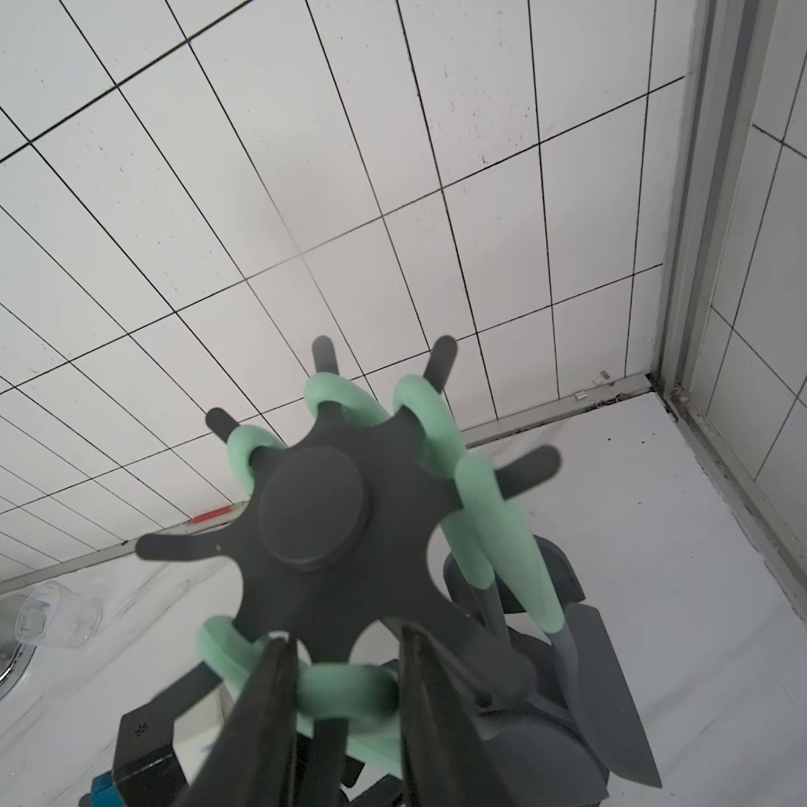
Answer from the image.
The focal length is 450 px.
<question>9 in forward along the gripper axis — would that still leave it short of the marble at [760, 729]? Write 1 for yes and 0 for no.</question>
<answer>0</answer>
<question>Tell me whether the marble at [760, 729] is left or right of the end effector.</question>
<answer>Right</answer>
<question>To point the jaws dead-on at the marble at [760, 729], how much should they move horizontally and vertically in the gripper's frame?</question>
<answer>Right by 12.0 in, down by 10.3 in</answer>
